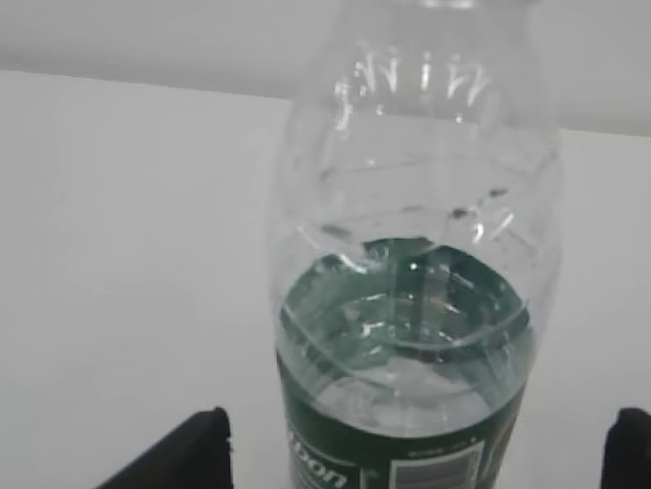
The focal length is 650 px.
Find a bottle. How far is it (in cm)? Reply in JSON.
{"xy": [437, 72], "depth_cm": 36.2}
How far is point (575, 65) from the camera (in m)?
0.35
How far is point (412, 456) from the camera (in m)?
0.14
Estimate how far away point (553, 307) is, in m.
0.27
